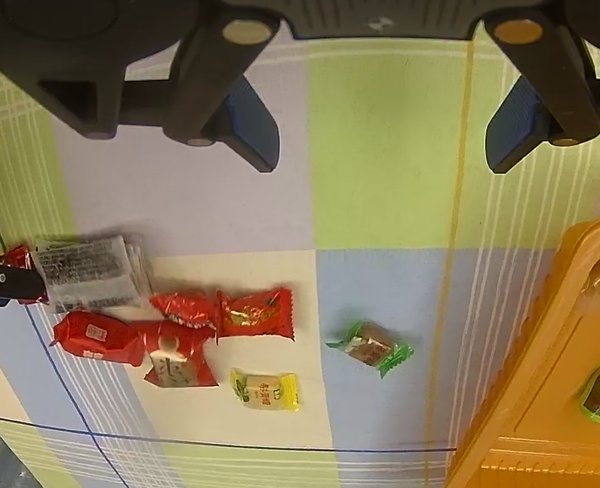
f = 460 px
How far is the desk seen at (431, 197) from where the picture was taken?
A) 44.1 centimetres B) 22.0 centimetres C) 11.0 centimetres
B
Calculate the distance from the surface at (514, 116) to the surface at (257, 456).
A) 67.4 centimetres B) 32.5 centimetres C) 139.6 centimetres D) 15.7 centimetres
B
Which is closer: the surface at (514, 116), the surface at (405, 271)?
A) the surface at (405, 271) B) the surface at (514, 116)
B
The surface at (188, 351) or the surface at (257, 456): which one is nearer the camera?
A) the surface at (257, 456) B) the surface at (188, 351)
B
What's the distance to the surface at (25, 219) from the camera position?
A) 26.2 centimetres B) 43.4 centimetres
A
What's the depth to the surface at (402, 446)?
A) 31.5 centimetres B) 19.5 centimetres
A
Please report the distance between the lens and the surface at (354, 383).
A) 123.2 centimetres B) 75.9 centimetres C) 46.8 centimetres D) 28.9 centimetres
D
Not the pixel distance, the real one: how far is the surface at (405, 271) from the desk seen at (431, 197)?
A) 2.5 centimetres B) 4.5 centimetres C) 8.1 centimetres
B
